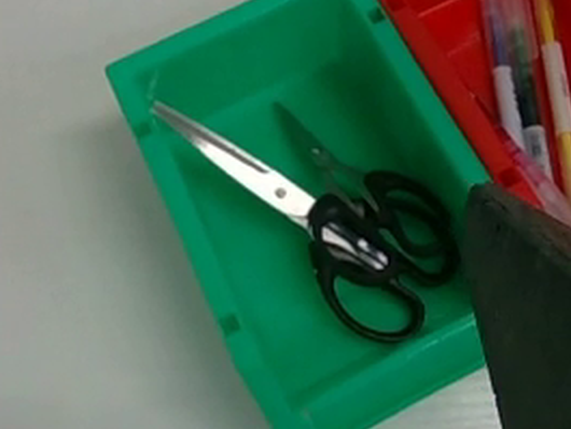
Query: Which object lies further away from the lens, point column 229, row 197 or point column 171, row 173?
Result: Point column 229, row 197 is deeper.
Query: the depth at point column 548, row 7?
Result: Looks like 40.9 centimeters.
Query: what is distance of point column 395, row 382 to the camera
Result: Estimated at 34.0 centimeters.
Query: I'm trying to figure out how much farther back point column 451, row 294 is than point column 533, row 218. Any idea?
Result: My estimate is 25.2 centimeters.
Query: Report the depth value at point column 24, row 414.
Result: Somewhere near 38.4 centimeters.
